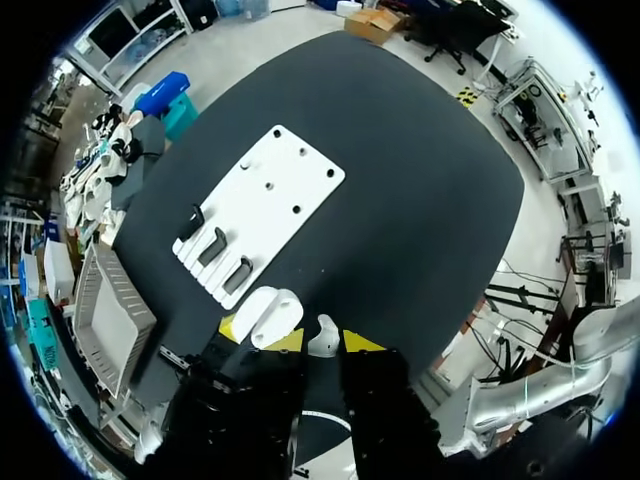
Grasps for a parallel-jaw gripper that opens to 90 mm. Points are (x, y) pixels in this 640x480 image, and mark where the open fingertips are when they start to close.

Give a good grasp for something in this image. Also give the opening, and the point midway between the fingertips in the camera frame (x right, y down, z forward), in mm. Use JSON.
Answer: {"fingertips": [[209, 240], [226, 257]], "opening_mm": 43, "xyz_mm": [-172, -3, 308]}

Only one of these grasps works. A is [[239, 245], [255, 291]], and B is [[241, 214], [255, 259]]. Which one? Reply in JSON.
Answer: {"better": "A", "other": "finger_hits_object"}

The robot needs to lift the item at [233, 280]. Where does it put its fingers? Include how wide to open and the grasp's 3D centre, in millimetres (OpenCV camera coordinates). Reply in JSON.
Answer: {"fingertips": [[232, 266], [252, 284]], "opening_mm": 43, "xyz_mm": [-128, 38, 310]}

